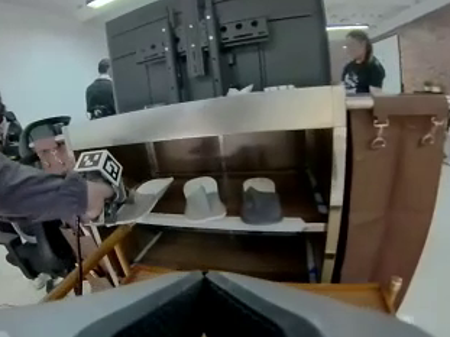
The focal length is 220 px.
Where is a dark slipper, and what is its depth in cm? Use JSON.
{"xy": [262, 201], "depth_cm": 53.9}
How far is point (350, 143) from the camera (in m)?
0.40
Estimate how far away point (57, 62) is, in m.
2.37
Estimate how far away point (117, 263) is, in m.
0.77
